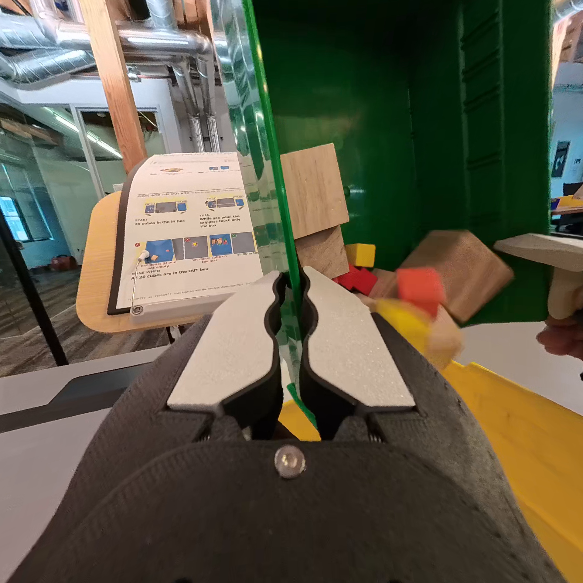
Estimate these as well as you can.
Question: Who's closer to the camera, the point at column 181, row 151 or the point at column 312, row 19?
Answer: The point at column 312, row 19.

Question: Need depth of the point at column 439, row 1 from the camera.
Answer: 20.2 centimeters.

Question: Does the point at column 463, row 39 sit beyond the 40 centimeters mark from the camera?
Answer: Nope.

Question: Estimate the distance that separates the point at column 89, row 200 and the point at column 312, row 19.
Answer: 509.9 centimeters.

